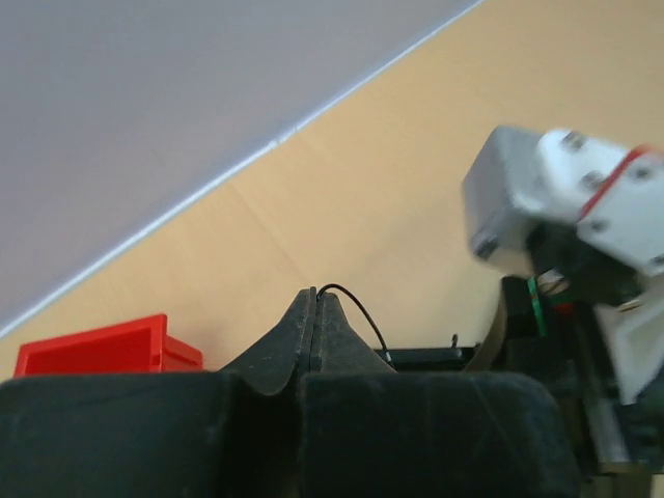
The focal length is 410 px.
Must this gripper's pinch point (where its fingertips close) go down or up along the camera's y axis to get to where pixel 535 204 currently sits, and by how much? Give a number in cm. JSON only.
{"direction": "up", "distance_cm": 2.8}

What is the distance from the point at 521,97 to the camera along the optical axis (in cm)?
41.4

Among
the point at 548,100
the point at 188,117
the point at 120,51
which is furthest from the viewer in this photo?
the point at 548,100

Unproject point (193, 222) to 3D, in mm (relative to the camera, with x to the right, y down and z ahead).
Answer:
(-148, -34, 423)

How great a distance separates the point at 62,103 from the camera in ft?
1.010

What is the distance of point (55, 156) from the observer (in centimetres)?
33.1

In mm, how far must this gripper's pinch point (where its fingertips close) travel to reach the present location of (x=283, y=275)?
229

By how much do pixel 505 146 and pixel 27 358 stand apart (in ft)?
1.136

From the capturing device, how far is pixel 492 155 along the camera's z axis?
0.120m

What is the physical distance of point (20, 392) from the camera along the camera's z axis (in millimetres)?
34

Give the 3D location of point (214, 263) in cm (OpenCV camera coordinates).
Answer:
(-11.8, 0.8, 39.6)

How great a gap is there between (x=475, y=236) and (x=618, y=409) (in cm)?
6.7

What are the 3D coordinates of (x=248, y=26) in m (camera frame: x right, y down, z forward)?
(-0.076, -0.199, 0.352)

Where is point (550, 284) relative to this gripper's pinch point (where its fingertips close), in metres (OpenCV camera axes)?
(0.066, -0.008, -0.037)

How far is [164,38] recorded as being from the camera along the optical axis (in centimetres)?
31.9

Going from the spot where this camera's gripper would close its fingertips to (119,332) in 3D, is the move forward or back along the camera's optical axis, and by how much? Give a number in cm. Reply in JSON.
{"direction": "forward", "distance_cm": 14.2}

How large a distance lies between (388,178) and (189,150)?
20.0cm

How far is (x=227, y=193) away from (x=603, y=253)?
15.07 inches

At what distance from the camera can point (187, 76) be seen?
13.81 inches

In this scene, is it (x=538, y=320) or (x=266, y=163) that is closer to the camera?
(x=538, y=320)

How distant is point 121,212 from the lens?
1.331 ft

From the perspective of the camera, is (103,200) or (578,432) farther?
(103,200)

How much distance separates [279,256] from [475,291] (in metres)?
0.178

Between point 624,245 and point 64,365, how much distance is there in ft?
1.199

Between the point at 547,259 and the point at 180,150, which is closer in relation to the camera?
the point at 547,259

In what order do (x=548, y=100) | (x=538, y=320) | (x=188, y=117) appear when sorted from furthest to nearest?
1. (x=548, y=100)
2. (x=188, y=117)
3. (x=538, y=320)

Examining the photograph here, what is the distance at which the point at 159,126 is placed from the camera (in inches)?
14.44
